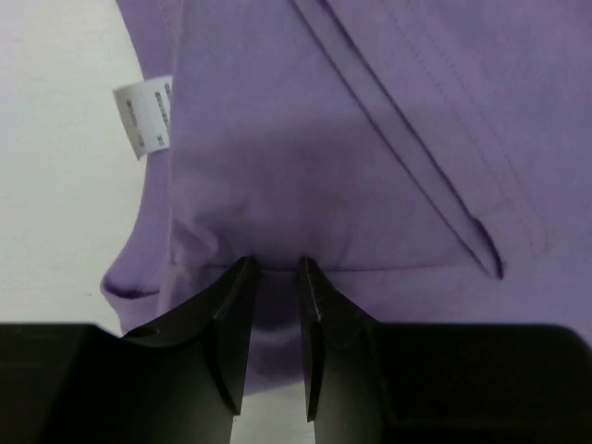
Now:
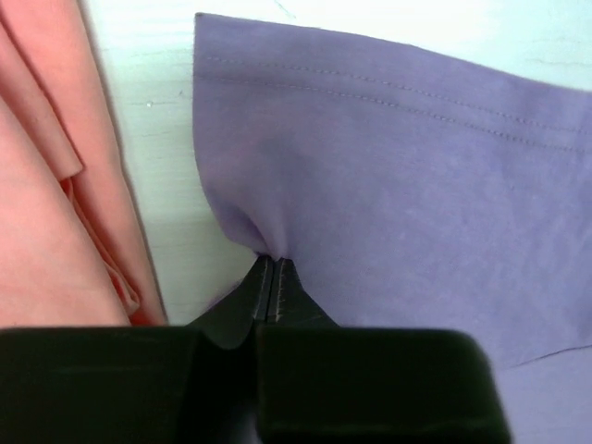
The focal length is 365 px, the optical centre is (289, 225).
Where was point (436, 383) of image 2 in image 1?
on the gripper
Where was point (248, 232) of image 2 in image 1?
moved
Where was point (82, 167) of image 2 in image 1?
out of view
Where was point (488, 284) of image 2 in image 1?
out of view
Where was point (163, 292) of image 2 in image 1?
out of view
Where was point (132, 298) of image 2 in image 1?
out of view
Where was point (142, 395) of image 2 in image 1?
on the gripper
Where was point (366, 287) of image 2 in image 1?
out of view
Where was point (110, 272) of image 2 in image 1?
out of view
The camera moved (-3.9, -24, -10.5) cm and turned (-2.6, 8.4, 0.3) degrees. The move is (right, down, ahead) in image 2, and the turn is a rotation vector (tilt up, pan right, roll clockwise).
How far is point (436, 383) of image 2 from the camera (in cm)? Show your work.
Match in image 1: it moves with the camera, so can't triangulate
Estimated depth ≈ 3.1 cm
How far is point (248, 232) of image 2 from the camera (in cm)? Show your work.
Match in image 1: it moved, so can't triangulate
Estimated depth ≈ 14.3 cm
